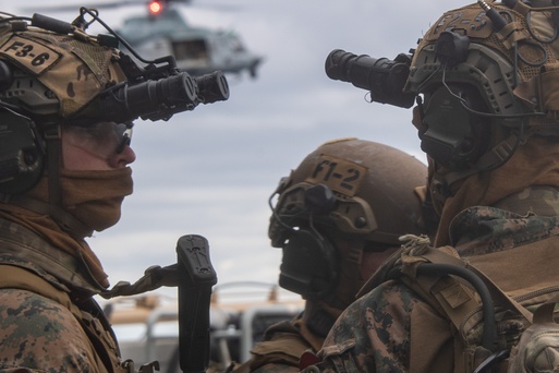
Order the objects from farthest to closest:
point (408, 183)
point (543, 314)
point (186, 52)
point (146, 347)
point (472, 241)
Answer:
point (186, 52) → point (146, 347) → point (408, 183) → point (472, 241) → point (543, 314)

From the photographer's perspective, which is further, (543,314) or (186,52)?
(186,52)

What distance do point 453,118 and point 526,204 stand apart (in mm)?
331

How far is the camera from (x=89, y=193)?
3.64 metres

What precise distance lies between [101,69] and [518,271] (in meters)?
1.47

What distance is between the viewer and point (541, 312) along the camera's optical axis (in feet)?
8.87

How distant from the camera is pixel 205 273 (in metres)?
3.66

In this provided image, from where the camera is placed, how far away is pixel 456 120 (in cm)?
340

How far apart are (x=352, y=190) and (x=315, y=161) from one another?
0.98 ft

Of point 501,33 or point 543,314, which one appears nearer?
point 543,314

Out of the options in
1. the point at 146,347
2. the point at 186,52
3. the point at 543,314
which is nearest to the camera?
the point at 543,314

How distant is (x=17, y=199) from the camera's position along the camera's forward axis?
11.8 ft

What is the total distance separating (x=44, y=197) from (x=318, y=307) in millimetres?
1411

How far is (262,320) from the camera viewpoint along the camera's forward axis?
9.90m

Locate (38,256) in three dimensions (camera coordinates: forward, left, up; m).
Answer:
(3.48, 0.70, -0.21)

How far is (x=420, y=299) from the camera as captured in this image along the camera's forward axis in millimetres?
3061

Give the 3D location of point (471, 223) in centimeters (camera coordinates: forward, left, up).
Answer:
(325, -54, -10)

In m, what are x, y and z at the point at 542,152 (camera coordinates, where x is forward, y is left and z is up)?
(3.37, -0.76, 0.10)

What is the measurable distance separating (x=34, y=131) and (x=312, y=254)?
1460 mm

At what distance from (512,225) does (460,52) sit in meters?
0.55

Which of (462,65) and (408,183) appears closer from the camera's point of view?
(462,65)

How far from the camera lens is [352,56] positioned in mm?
4081

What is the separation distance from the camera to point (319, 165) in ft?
16.1
